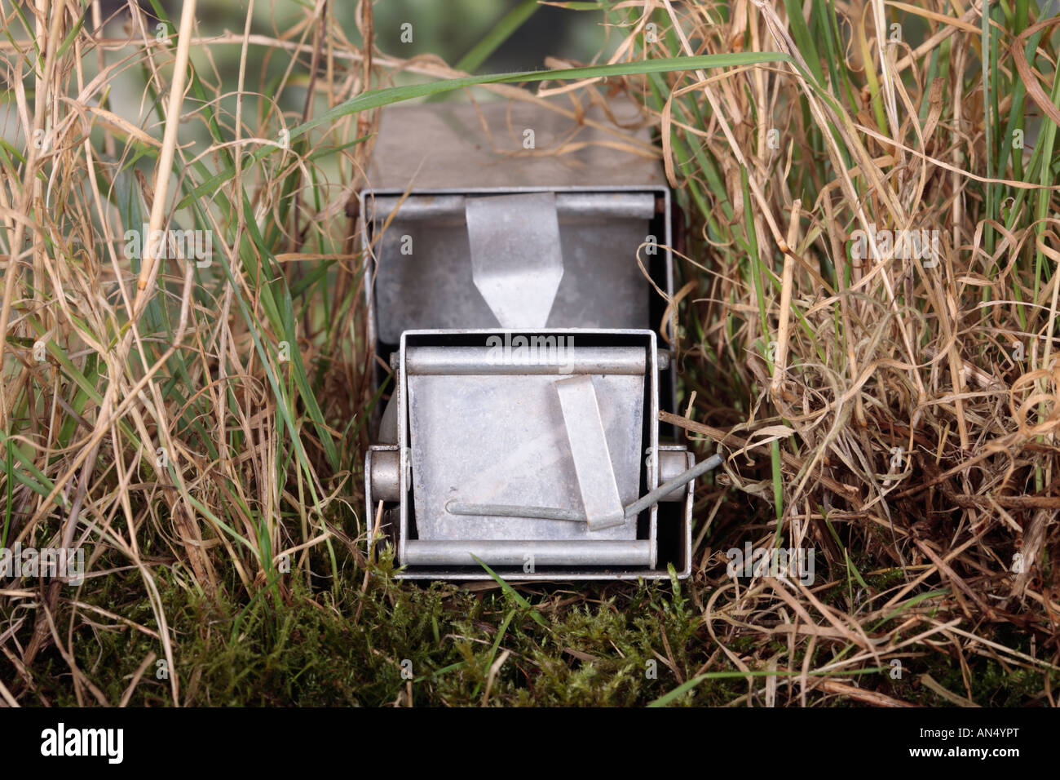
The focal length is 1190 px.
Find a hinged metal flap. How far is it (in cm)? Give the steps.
Pixel: (590, 452)
Edges: (572, 377), (607, 528)
Size in pixels = √((607 − 572)² + (528 − 377)²) = 155 px
Real size ≈ 3.0 cm
Distance from the camera = focal length × real size ÷ size in pixels = 1190 × 3.0 ÷ 155 = 23.0 cm
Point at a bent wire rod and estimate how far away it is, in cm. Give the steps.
Pixel: (581, 516)
Edges: (452, 514), (721, 463)
Size in pixels = √((721 − 452)² + (514 − 463)²) = 274 px
Real size ≈ 5.3 cm
Distance from the camera = focal length × real size ÷ size in pixels = 1190 × 5.3 ÷ 274 = 23.0 cm
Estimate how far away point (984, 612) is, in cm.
21.5
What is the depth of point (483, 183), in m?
0.274
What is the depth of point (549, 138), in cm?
29.1
